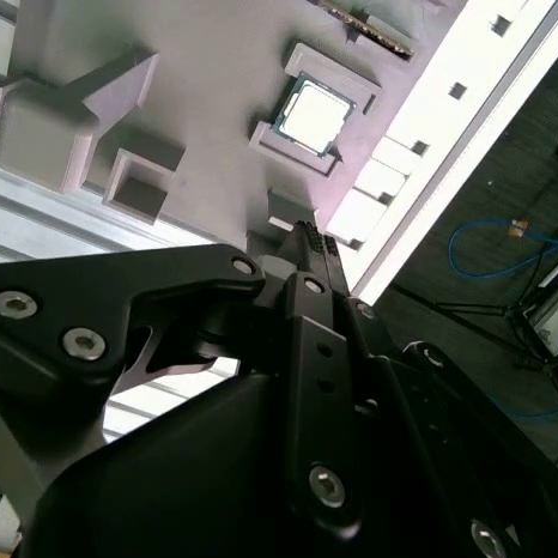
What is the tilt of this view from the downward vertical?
~33 deg
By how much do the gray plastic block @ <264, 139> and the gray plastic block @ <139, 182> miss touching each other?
~1.7 inches
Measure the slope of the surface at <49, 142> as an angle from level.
~1 deg
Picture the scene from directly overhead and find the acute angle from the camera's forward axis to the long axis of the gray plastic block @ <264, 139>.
~64 deg
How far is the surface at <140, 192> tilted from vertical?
~3 deg
